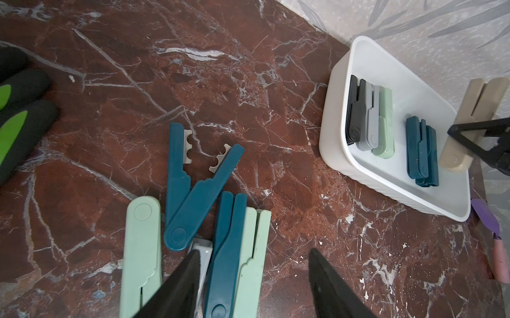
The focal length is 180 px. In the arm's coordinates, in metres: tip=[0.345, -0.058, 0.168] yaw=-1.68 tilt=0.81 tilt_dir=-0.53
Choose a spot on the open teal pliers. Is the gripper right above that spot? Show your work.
Open teal pliers: at (193, 189)
Spot straight below the gripper: (207, 228)
Offset right in the picture ≈ -0.023 m
Offset up in the picture ≈ 0.045 m
Picture right, in the arm's axes = (cos(yaw), sin(yaw)) = (cos(-1.68), sin(-1.68)) = (-0.109, -0.994)
Picture up, in the arm's axes = (-sin(yaw), cos(yaw)) = (0.994, -0.109)
Move = offset right × picture right + offset up × picture up = -0.023 × (-0.109, -0.994) + 0.045 × (0.994, -0.109) = (0.047, 0.018) m
Goal = tip + move = (0.345, -0.058) + (0.047, 0.018) = (0.392, -0.040) m
Length of the move = √(0.047² + 0.018²) = 0.050 m
Lined up (within 0.02 m)? 0.050 ≥ 0.02, so no
